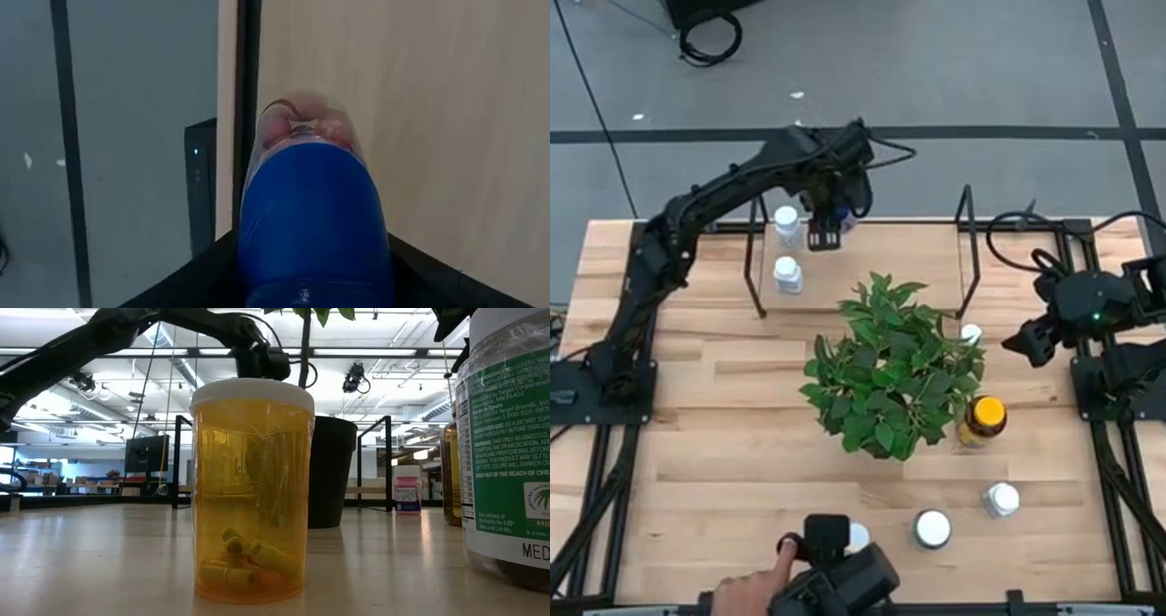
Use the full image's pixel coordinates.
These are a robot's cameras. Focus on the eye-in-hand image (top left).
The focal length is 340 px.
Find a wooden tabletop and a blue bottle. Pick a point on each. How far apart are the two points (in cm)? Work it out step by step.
Wooden tabletop: at (447, 124), depth ~ 18.5 cm
Blue bottle: at (307, 250), depth ~ 7.7 cm
Gap across the image ~ 9.9 cm
Depth gap = 18.5 - 7.7 = 10.8 cm
Straight-line distance = sqrt(gap across the image**2 + depth gap**2) = sqrt(9.9**2 + 10.8**2) = 14.7 cm
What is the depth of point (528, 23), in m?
0.167
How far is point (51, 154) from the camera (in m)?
1.354
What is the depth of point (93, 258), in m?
1.404
